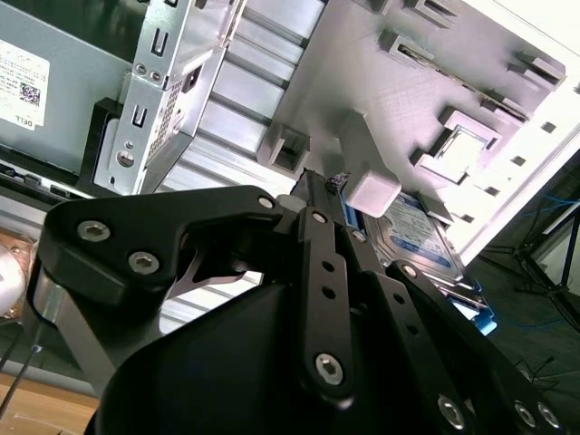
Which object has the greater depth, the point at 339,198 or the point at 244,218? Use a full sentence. Of the two, the point at 339,198 and the point at 244,218, the farther is the point at 339,198.
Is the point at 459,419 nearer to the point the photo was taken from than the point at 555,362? Yes.
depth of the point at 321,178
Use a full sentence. Measured from the camera, the point at 321,178 is 16.3 centimeters away.
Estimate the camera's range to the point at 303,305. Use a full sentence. Relative to the camera, the point at 303,305 sits at a depth of 7.6 centimeters.
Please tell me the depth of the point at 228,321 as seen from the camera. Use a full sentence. The point at 228,321 sits 7.3 centimeters from the camera.
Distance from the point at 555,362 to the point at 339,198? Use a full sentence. In the real scene, the point at 339,198 and the point at 555,362 are separated by 218.9 centimeters, point to point.
